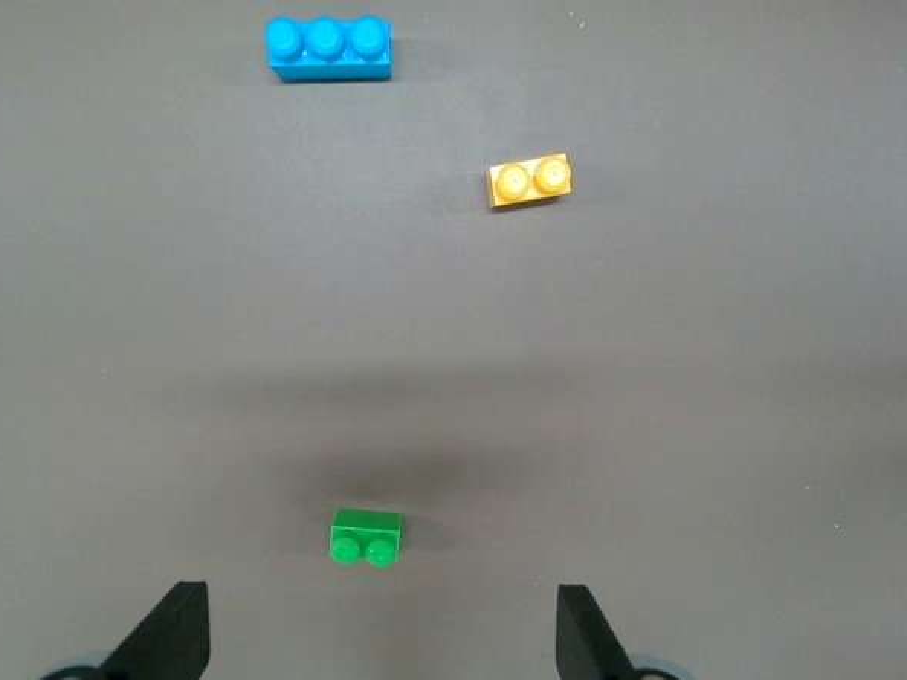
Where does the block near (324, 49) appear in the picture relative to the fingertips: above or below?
above

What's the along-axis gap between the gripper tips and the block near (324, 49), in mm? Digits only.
307

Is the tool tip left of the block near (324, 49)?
no

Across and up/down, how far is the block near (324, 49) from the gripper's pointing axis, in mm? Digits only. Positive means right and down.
(-65, -281)

